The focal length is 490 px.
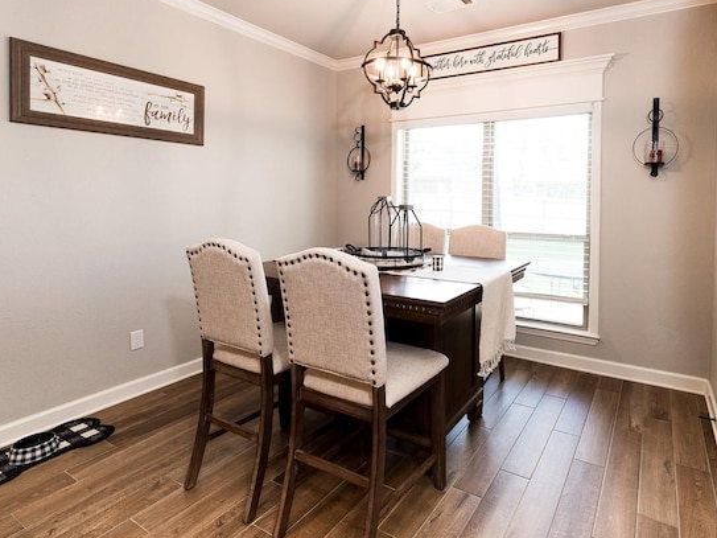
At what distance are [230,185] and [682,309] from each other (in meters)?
3.31

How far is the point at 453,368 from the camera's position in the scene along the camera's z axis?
2.55 metres

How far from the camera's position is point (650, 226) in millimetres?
3485

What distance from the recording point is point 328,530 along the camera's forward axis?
6.27 ft

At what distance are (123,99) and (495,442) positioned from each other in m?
2.93

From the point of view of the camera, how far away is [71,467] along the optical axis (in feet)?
7.57

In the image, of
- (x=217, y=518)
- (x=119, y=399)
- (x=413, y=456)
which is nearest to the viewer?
(x=217, y=518)

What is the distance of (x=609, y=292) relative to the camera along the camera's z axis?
12.1 feet

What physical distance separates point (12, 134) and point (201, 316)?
1.43 m

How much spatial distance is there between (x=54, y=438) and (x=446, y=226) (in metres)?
3.26

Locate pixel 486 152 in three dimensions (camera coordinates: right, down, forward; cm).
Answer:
(106, -96, 414)

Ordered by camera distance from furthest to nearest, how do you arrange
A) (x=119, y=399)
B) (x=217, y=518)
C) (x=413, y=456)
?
(x=119, y=399)
(x=413, y=456)
(x=217, y=518)

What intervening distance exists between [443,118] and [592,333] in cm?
212

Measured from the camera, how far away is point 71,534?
1.84m

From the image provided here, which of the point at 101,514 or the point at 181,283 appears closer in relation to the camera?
the point at 101,514

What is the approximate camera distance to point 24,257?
2.53 meters

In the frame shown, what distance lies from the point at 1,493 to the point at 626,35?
449 centimetres

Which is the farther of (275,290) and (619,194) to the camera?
(619,194)

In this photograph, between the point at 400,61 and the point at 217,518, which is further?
the point at 400,61

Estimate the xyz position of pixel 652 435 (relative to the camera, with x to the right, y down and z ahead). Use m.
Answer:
(1.60, 0.91, 2.75)

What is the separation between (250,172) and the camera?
3.92m

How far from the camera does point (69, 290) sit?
9.02 feet

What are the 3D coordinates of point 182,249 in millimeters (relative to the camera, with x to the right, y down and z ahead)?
(-1247, -140, 3441)
